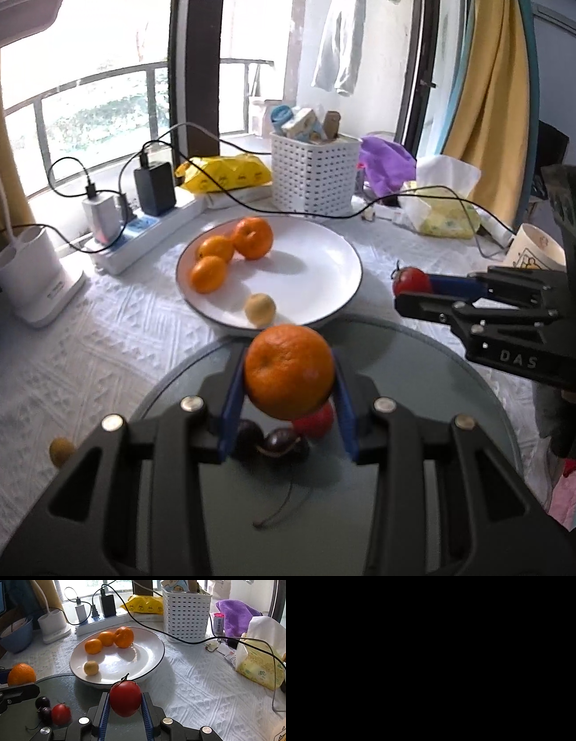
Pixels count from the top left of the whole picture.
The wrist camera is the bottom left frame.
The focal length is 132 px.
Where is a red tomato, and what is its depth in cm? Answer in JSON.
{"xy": [126, 698], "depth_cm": 10.7}
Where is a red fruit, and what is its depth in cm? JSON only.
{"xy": [61, 713], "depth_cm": 15.2}
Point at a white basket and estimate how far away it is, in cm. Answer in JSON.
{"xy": [186, 615], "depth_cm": 23.5}
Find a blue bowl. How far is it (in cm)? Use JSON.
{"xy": [15, 635], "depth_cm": 29.2}
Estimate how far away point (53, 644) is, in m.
0.348
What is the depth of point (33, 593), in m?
0.342
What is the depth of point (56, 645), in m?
0.342
